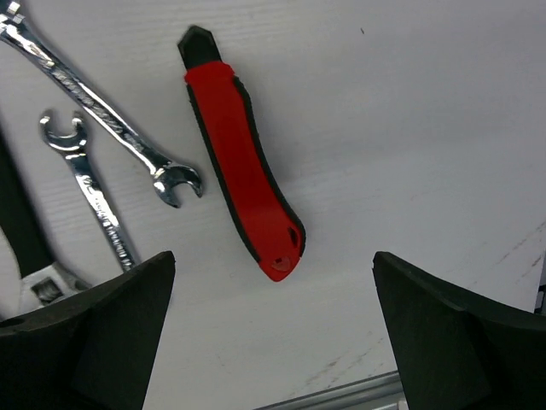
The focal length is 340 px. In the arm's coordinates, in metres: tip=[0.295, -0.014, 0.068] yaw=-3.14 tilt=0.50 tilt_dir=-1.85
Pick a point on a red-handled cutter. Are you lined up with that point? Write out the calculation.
Red-handled cutter: pixel (270, 228)
Spot straight below the gripper: (258, 210)
Offset right in the picture ≈ 0.007 m
Offset up in the picture ≈ -0.013 m
Picture right, in the arm's axes = (cos(yaw), sin(yaw)) = (cos(-3.14), sin(-3.14)) = (-1.000, -0.002)
Picture up, in the arm's axes = (-sin(yaw), cos(yaw)) = (0.002, -1.000)
Move = offset right × picture right + offset up × picture up = 0.007 × (-1.000, -0.002) + (-0.013) × (0.002, -1.000) = (-0.007, 0.013) m
Goal = tip + move = (0.295, -0.014) + (-0.007, 0.013) = (0.288, -0.001) m
Length of the move = √((-0.007)² + 0.013²) = 0.015 m
Lined up (within 0.02 m)? 0.015 < 0.02, so yes
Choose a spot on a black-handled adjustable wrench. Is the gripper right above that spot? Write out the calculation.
Black-handled adjustable wrench: pixel (48, 284)
Spot straight below the gripper: (258, 210)
Offset right in the picture ≈ -0.136 m
Offset up in the picture ≈ -0.047 m
Picture right, in the arm's axes = (cos(yaw), sin(yaw)) = (cos(-3.14), sin(-3.14)) = (-1.000, -0.002)
Picture up, in the arm's axes = (-sin(yaw), cos(yaw)) = (0.002, -1.000)
Move = offset right × picture right + offset up × picture up = -0.136 × (-1.000, -0.002) + (-0.047) × (0.002, -1.000) = (0.136, 0.047) m
Goal = tip + move = (0.295, -0.014) + (0.136, 0.047) = (0.431, 0.033) m
Length of the move = √(0.136² + 0.047²) = 0.144 m
Lined up (within 0.02 m)? 0.144 ≥ 0.02, so no
